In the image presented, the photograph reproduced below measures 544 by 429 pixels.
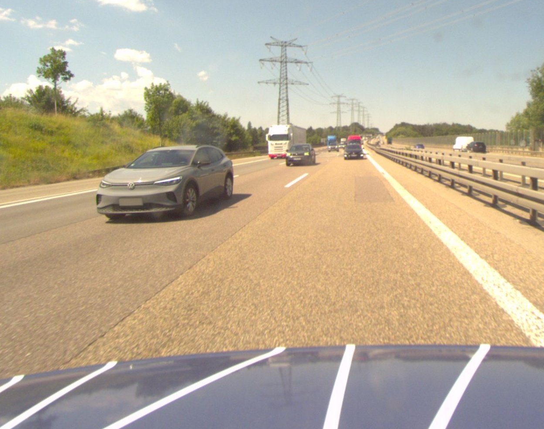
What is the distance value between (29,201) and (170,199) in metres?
8.95

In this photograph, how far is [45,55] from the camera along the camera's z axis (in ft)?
119

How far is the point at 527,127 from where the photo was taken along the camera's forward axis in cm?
5576

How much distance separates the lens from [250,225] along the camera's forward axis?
8.76m

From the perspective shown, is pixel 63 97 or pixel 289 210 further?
pixel 63 97

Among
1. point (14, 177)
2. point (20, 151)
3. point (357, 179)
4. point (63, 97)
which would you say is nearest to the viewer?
point (357, 179)

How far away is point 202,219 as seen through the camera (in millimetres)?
9776

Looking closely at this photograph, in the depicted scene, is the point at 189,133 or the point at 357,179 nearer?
the point at 357,179

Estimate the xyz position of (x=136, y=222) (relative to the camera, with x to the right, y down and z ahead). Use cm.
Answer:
(-286, 10, 985)

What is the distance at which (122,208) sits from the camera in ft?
29.5

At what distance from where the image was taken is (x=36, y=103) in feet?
133

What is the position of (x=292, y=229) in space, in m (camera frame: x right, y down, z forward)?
(0.49, 0.27, 8.15)

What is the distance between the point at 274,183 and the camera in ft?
56.9

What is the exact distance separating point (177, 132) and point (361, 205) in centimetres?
4764

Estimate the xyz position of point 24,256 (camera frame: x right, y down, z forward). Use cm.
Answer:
(-383, 58, 757)

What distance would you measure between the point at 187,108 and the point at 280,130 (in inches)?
815

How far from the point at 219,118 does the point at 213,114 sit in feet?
3.39

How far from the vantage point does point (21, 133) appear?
2914 cm

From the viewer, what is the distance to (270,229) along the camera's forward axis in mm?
8135

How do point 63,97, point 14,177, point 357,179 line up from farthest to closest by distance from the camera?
1. point 63,97
2. point 14,177
3. point 357,179

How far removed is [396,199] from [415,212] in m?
2.11

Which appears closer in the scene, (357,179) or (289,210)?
(289,210)

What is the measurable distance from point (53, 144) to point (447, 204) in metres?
28.1
